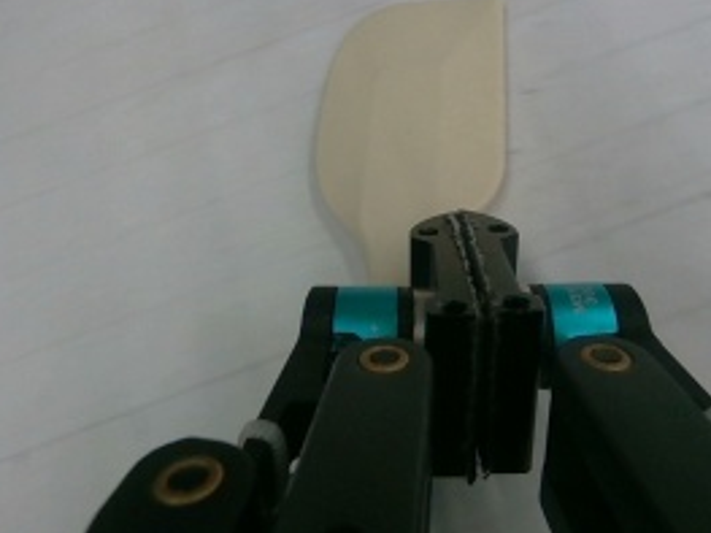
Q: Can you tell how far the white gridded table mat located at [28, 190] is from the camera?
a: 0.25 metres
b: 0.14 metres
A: b
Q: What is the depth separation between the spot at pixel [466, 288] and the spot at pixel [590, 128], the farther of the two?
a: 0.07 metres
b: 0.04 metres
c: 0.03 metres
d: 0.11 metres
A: b
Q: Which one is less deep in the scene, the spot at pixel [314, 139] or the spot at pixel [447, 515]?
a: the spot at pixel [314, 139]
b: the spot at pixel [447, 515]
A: b
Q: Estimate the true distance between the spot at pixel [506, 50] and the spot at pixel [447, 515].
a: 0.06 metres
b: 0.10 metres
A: b
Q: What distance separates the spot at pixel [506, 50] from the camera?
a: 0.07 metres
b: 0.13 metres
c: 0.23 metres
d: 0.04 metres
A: b
